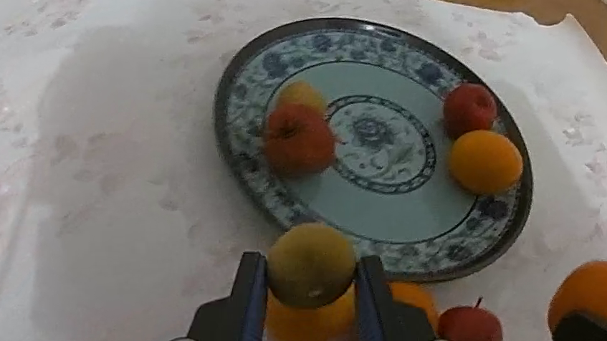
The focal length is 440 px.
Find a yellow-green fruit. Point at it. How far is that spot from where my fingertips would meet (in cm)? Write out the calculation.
Where the fingertips would meet: at (304, 269), depth ~ 13.1 cm
Yellow-green fruit: at (310, 258), depth ~ 11.1 cm
Forward = object depth - fingertip depth = 11.1 - 13.1 = -2.0 cm
Right of the fingertips ~ 0.2 cm
Down from the fingertips ~ -0.8 cm
Total distance = sqrt(forward**2 + right**2 + down**2) = sqrt((-2.0)**2 + 0.2**2 + (-0.8)**2) = 2.2 cm
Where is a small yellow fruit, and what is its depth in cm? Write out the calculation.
Location: (298, 93)
Edge pixels: (281, 90), (324, 100)
Size in the image = sqrt((324 - 281)**2 + (100 - 90)**2) = 44 px
Actual size ~ 2.2 cm
Distance from the camera = focal length * actual size / size in the image = 440 * 2.2 / 44 = 22.0 cm
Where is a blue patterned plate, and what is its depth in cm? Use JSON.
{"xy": [390, 193], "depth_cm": 21.3}
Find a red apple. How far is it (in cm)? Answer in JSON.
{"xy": [469, 106], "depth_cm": 22.8}
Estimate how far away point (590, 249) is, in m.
0.22
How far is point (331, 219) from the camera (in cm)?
19.6
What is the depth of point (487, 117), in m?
0.23
